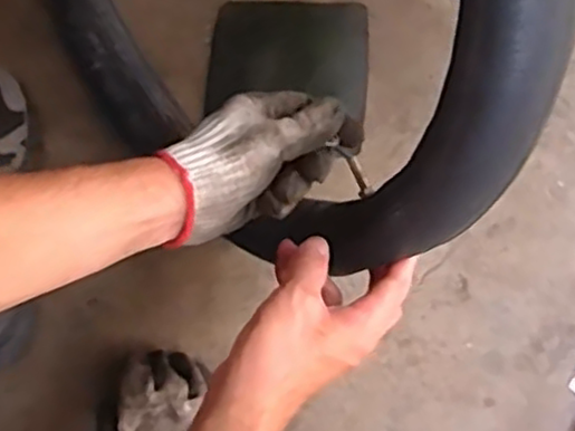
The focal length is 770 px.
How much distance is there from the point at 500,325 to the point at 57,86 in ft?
1.613

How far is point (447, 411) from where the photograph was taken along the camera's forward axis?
669mm

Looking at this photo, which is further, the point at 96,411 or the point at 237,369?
the point at 96,411

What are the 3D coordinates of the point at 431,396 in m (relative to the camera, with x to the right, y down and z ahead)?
(0.124, 0.157, 0.673)

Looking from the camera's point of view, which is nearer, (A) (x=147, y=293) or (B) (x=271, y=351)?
(B) (x=271, y=351)

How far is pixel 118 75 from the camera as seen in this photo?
28.00 inches

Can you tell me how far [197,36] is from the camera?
2.571ft

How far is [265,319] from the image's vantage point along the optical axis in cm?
41.9

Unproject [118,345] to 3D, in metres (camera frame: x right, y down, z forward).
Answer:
(-0.151, 0.116, 0.687)

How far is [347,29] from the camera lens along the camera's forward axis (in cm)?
77.2

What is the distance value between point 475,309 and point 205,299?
24.2 cm

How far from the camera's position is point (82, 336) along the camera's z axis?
2.264ft

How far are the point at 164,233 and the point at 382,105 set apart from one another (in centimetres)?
35.1

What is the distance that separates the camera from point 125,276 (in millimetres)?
704

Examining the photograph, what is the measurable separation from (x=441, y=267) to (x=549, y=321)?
4.11 inches

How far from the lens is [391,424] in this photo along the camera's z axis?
668mm

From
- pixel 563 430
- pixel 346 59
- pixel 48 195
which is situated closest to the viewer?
pixel 48 195

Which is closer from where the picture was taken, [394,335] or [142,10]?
[394,335]

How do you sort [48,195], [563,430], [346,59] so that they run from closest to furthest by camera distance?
[48,195], [563,430], [346,59]

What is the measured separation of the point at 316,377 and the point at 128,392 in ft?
0.819

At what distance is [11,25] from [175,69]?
0.604 feet

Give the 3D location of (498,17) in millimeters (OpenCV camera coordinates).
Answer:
(94, -89, 342)

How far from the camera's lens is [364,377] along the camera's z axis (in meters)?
0.685
